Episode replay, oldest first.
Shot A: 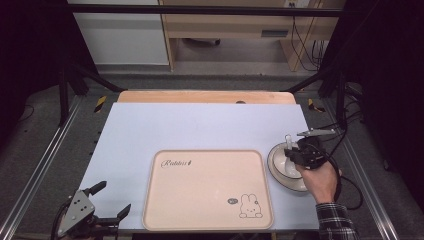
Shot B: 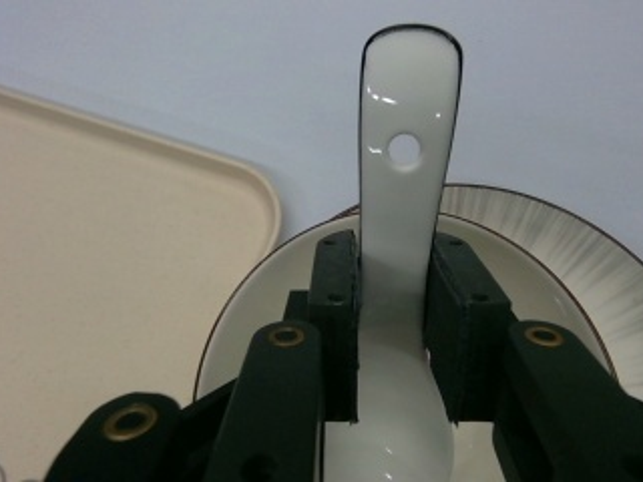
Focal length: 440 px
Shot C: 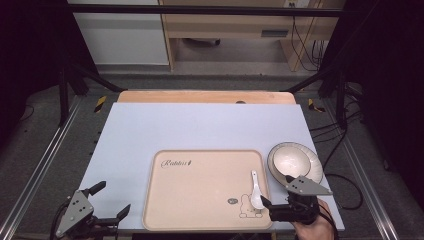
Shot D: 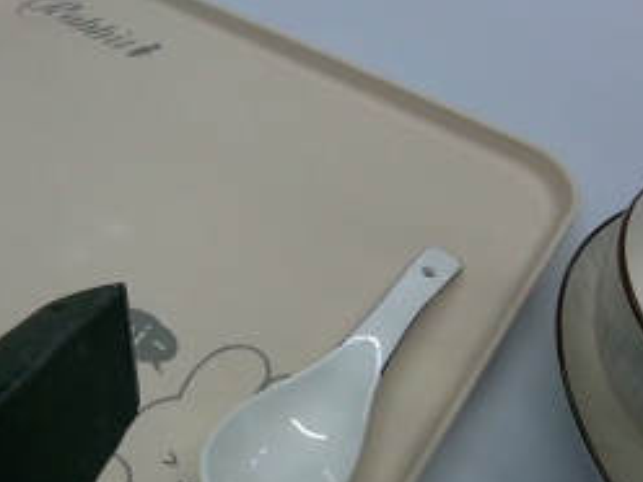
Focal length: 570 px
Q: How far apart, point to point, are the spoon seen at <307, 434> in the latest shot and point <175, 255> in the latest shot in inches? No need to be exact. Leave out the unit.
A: 4
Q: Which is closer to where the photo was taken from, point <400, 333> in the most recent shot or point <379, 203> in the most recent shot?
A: point <400, 333> in the most recent shot
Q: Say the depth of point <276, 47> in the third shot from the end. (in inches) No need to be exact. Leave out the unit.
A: 11
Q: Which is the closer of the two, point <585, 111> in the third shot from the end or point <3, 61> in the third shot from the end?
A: point <585, 111> in the third shot from the end
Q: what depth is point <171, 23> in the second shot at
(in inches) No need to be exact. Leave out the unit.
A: 11
